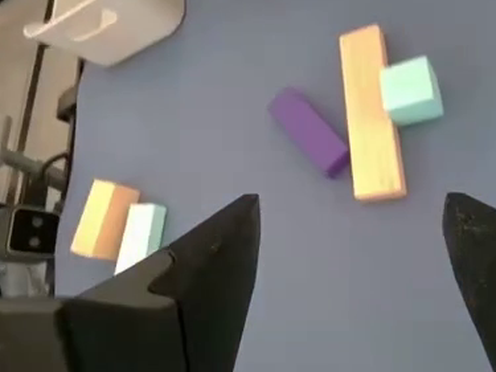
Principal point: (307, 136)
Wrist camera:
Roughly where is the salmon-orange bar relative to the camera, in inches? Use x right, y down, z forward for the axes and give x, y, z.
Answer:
(1.5, -0.6, 10.6)
